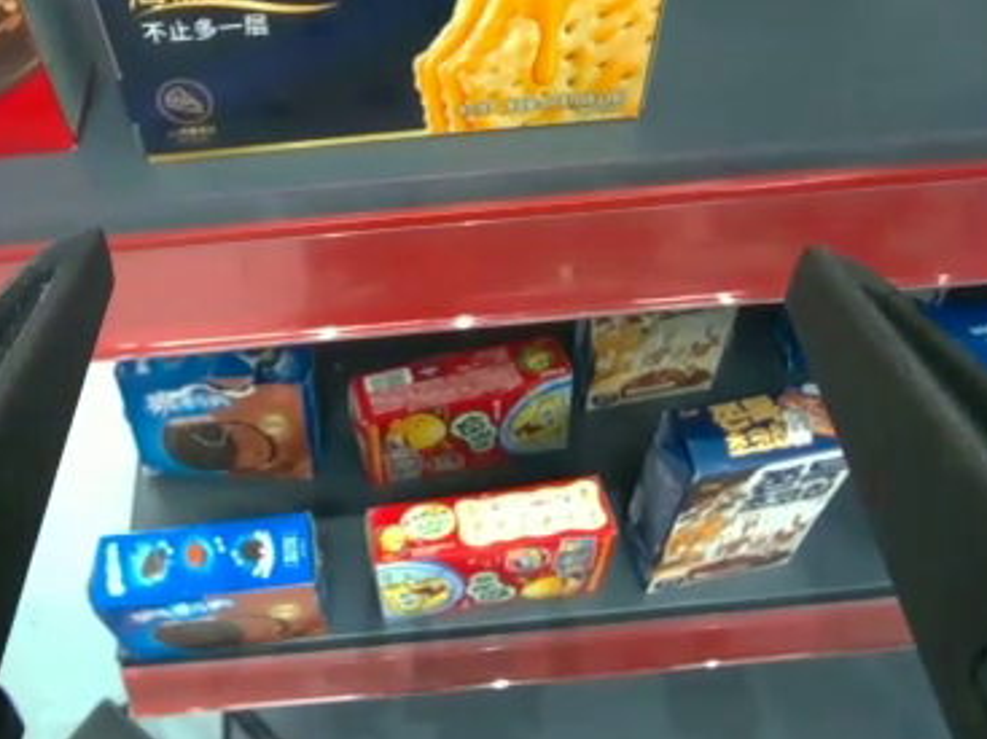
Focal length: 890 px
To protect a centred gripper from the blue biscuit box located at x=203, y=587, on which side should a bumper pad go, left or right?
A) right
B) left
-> B
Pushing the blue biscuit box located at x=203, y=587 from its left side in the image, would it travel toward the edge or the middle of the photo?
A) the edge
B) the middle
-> B
